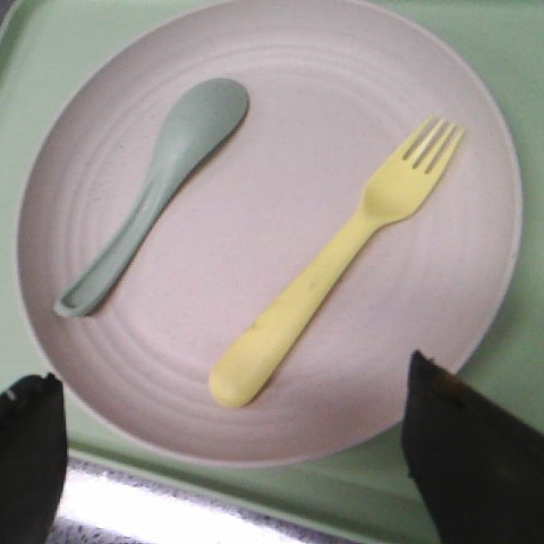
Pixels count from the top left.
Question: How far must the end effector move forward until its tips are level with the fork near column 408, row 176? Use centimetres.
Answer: 15.8 centimetres from the fingertips.

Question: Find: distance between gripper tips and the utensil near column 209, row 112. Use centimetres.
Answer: Estimated at 19.6 centimetres.

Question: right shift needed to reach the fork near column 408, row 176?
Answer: Yes

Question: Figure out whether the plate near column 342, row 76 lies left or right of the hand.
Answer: Looks like right.

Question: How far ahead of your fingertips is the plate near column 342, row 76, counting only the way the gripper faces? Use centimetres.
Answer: 19.9 centimetres.

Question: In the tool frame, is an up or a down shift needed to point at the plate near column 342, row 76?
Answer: Go up.

